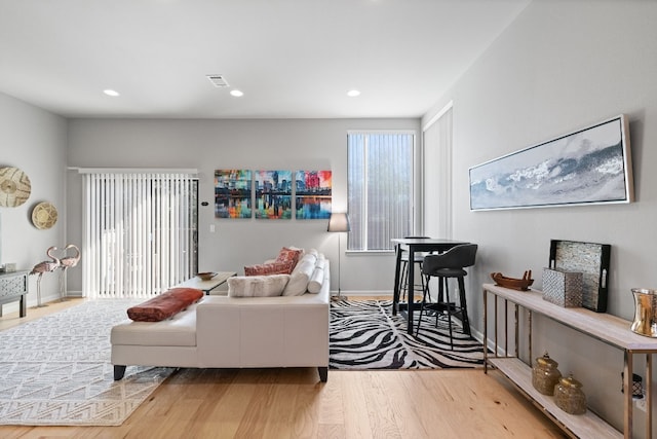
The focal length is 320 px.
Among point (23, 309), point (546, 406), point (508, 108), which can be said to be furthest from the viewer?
point (23, 309)

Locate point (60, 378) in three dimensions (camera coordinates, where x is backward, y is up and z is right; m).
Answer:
(-2.56, -1.26, -2.12)

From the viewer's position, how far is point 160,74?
371cm

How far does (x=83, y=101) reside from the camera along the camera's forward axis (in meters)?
4.55

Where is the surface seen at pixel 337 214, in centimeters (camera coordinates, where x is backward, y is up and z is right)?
(-511, 8, 14)

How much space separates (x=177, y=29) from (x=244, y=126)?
2.54 metres

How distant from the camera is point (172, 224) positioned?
526cm

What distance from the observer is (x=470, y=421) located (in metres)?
2.03

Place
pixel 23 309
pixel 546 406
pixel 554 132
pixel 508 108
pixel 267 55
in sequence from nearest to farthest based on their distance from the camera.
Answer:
1. pixel 546 406
2. pixel 554 132
3. pixel 508 108
4. pixel 267 55
5. pixel 23 309

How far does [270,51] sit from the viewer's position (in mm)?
3217

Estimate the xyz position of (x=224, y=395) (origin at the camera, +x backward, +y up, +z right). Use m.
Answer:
(-2.33, -1.26, -0.75)

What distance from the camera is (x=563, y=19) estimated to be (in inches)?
84.2

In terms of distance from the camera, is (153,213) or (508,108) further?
(153,213)

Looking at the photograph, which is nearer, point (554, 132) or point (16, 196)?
point (554, 132)

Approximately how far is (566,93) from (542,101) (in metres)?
0.23

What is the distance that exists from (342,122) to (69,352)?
4547 millimetres

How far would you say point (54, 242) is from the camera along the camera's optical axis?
5.12m

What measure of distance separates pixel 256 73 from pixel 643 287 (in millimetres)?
3754

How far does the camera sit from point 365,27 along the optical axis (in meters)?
2.81

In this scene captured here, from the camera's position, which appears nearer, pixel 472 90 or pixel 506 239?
pixel 506 239

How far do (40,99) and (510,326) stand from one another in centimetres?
637

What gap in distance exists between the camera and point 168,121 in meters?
5.36

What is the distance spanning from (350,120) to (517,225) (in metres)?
3.41
